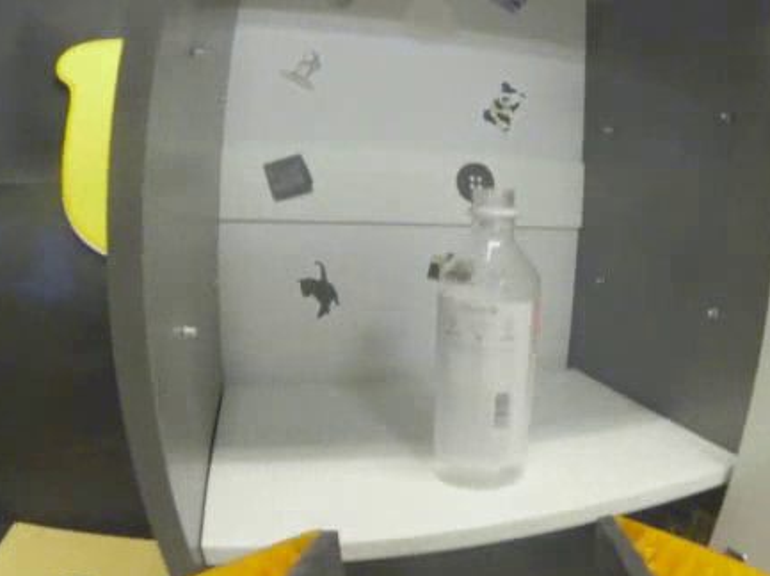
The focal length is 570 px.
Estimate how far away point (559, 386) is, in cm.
52.3
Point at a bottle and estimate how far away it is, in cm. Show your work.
Location: (491, 281)
Endpoints: (438, 334), (534, 338)
Size in the image = sqrt((534 - 438)^2 + (338 - 334)^2) = 96 px
True size: about 5.6 cm
Distance from the camera = focal length * true size / size in the image = 570 * 5.6 / 96 = 33.2 cm
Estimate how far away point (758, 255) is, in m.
0.349
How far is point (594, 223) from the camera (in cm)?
55.9
